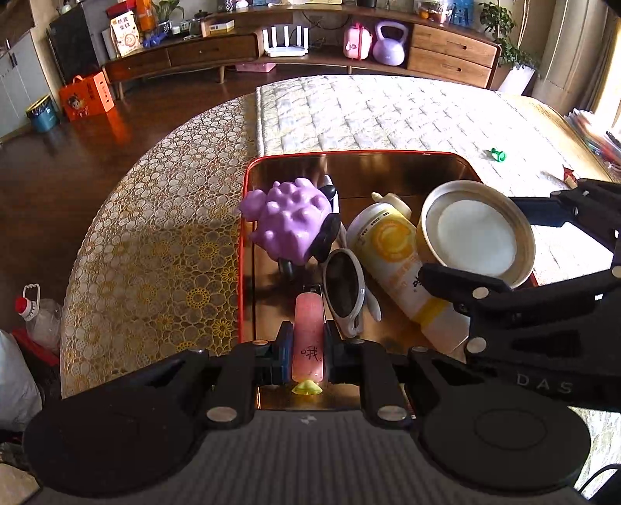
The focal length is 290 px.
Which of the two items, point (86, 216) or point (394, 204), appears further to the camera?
point (86, 216)

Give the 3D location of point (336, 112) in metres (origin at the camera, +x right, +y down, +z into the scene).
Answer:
(0.039, -0.196, 0.352)

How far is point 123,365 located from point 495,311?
23.8 centimetres

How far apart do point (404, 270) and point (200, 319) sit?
0.485 ft

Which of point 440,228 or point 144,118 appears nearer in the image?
point 440,228

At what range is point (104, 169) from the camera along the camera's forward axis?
44.31 inches

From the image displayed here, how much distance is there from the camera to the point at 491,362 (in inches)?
3.07

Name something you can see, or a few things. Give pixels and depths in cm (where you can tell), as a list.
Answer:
- low wooden sideboard (272,43): 137.1 cm
- yellow-labelled bottle (392,256): 17.2 cm
- red tin tray (245,249): 17.2 cm
- purple bumpy toy (289,220): 15.6 cm
- lace cloth (155,241)
- quilted mat (388,113): 36.2 cm

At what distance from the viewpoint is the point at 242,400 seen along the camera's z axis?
0.213ft

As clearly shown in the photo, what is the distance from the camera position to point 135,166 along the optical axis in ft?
1.03

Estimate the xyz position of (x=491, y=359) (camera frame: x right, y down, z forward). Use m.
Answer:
(0.061, 0.033, 0.078)

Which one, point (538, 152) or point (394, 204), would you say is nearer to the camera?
point (394, 204)

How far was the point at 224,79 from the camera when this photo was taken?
1534 millimetres

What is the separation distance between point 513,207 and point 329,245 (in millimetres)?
121

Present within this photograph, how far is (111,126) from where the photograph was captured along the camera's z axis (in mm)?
1359

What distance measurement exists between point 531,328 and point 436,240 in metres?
0.08

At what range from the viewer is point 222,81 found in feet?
4.96

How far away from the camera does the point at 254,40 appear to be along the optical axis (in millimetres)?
1250
